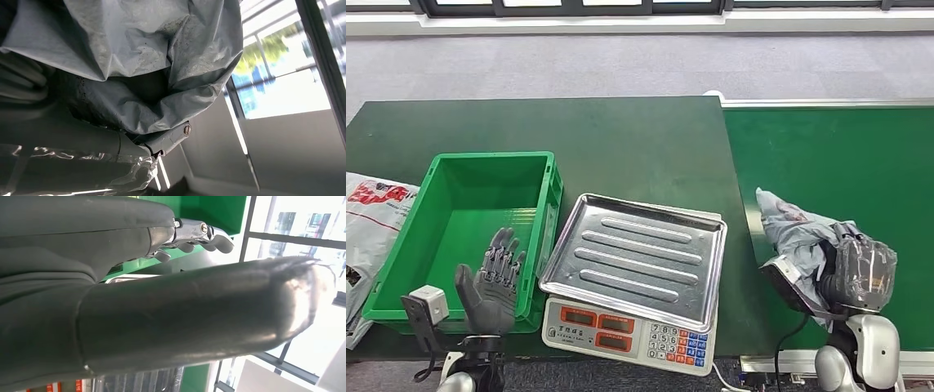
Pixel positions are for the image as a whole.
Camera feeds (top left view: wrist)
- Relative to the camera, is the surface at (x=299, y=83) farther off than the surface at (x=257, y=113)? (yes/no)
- no
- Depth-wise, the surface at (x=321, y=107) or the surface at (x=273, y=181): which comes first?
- the surface at (x=321, y=107)
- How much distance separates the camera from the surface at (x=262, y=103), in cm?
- 305 centimeters
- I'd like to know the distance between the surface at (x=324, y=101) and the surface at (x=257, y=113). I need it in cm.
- 96 centimeters
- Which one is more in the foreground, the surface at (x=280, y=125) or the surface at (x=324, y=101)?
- the surface at (x=324, y=101)
